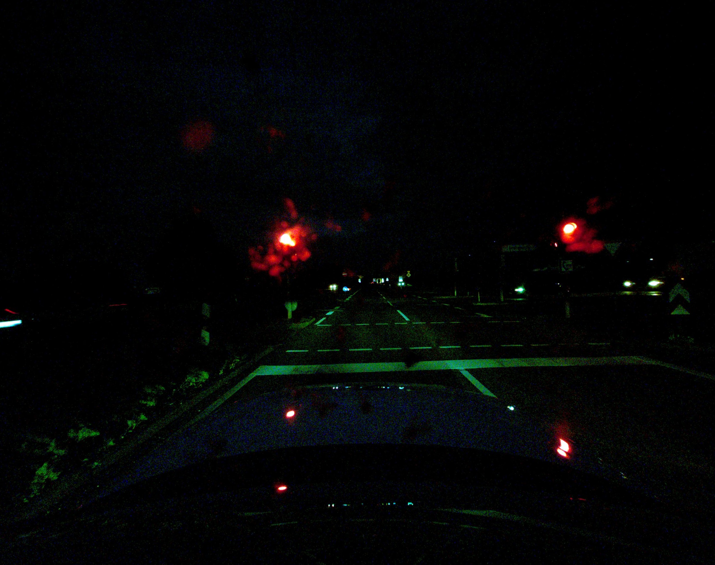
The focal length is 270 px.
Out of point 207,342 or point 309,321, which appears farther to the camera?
point 309,321

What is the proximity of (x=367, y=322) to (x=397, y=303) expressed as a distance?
9.15 metres

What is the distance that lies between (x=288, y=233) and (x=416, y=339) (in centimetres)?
685

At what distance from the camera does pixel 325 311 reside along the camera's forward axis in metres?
14.6

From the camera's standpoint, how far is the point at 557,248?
33.1ft

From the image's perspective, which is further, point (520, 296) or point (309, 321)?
point (520, 296)

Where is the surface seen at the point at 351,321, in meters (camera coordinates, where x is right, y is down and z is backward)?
(-0.43, 1.59, -10.53)

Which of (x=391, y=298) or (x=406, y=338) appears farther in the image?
(x=391, y=298)

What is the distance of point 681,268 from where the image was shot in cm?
2303

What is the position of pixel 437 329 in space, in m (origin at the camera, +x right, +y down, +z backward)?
(2.32, 1.50, -8.32)

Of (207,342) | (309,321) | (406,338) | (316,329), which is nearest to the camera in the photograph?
(207,342)

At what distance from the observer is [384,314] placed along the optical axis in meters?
12.5

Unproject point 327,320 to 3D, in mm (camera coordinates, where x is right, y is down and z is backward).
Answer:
(-1412, 1606, -10930)

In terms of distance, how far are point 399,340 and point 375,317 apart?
4.84m

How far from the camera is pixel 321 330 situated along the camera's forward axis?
8.67 m

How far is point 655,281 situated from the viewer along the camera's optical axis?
22979 millimetres

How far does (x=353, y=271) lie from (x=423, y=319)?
25156 millimetres

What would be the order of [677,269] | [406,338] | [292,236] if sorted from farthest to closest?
[677,269] → [292,236] → [406,338]

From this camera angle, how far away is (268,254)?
117ft

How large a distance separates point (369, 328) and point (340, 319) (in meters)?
2.56

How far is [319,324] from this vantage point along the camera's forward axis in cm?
996

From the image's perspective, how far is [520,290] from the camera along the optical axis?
22412mm

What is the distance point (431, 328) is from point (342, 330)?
2.84 metres
